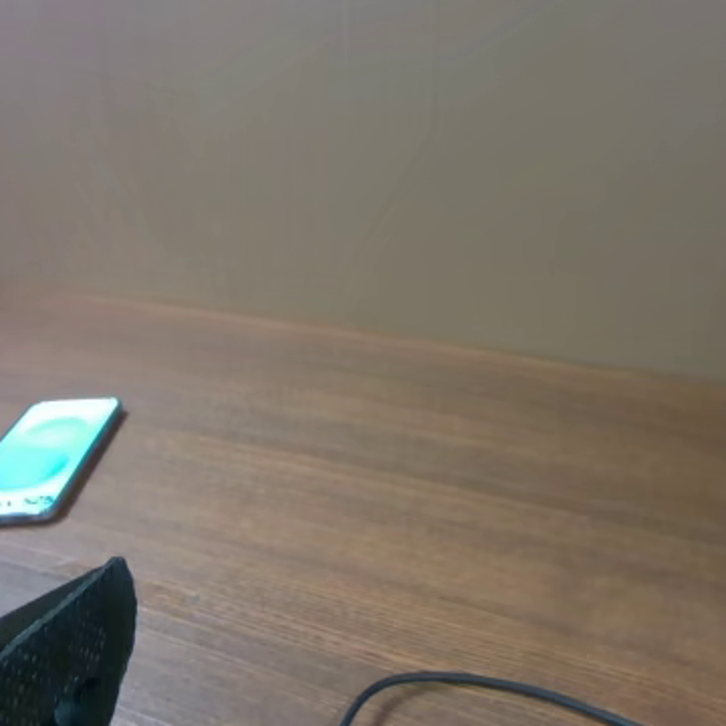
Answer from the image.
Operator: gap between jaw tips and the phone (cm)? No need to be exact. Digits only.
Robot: 42
